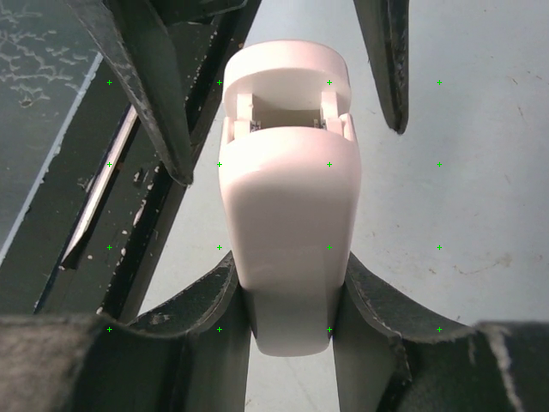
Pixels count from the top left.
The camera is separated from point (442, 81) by 310 millimetres.
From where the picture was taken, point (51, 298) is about 339 millimetres away.
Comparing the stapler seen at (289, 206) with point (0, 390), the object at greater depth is the stapler seen at (289, 206).
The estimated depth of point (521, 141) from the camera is 279 millimetres.
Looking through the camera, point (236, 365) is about 96 millimetres away.
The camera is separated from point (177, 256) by 325 millimetres.
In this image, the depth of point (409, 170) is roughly 295 millimetres.
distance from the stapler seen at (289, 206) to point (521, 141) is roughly 289 millimetres
